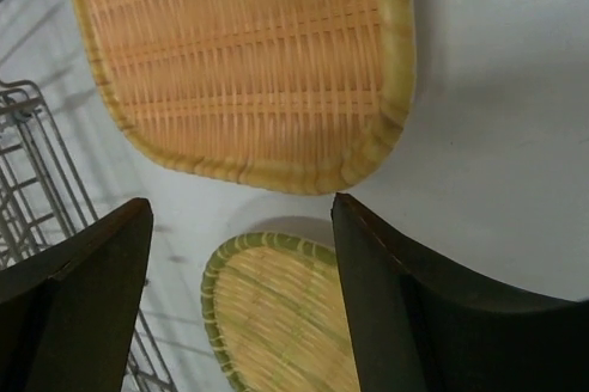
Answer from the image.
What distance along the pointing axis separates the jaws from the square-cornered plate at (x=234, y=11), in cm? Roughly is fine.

That'd be 10 cm.

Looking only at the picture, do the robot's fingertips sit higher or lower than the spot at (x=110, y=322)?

In the picture, the robot's fingertips appear higher than the spot at (x=110, y=322).

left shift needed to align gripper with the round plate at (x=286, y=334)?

No.

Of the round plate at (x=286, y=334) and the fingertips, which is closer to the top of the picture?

The fingertips are nearer the top of the picture than the round plate at (x=286, y=334).

